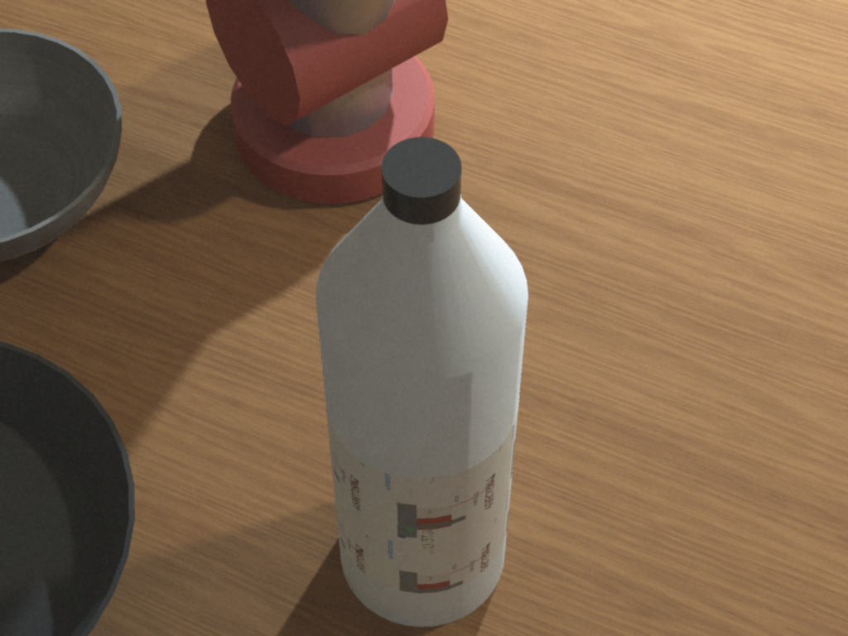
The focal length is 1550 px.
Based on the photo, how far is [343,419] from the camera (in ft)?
2.196

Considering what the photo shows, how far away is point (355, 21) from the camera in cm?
86.6

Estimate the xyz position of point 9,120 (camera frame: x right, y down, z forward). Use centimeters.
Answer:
(-26.7, -12.7, 99.8)

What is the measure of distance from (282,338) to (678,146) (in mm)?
290

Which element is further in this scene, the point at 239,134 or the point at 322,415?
the point at 239,134

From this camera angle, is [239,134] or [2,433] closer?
[2,433]

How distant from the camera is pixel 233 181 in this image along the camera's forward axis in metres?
0.981

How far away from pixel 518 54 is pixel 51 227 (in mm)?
343

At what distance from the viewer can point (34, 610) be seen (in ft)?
2.641

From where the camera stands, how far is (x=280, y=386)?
891 mm

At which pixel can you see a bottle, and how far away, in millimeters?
(421, 391), 621 millimeters

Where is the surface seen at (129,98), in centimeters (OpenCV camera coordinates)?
(-19.5, -14.6, 102.4)

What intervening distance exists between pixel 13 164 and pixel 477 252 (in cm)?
47.9

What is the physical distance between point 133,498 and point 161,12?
1.351 feet

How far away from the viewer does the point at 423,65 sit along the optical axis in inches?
39.25

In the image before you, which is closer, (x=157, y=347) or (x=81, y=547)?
(x=81, y=547)

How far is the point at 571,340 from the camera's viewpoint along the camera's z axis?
910 millimetres

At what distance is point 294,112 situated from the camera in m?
0.897
